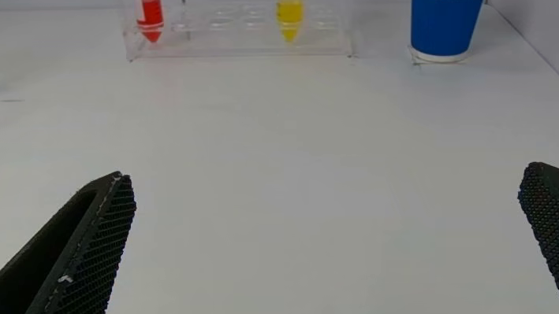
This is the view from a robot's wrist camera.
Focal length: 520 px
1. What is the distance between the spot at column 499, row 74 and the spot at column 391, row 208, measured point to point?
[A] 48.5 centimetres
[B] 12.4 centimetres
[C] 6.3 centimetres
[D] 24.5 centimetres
[D]
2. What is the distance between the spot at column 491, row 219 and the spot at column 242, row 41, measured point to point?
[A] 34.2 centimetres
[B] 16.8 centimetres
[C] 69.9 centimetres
[A]
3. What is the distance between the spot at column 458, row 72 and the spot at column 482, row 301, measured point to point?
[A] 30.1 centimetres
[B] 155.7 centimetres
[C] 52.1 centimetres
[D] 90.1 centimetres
[A]
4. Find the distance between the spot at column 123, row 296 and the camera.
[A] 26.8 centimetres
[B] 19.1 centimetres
[A]
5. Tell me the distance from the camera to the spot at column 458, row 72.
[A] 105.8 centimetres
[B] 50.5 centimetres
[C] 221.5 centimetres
[B]
